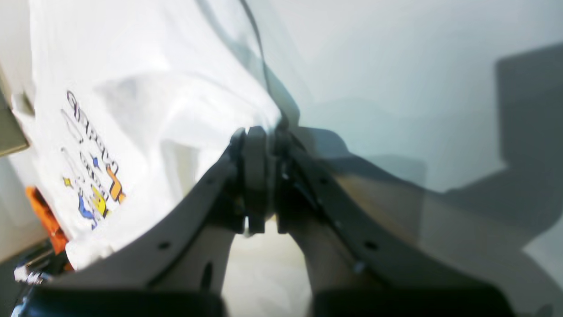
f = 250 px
What's the distance from my viewpoint to the spot at pixel <466, 150>? In mm, please. No need to be exact. Don't use digits.
ninety-two millimetres
which one is more distant the spot at pixel <363, 130> or the spot at pixel <415, 24>
the spot at pixel <363, 130>
Are the camera and the spot at pixel <310, 65> separated by more than 190 millimetres?
no
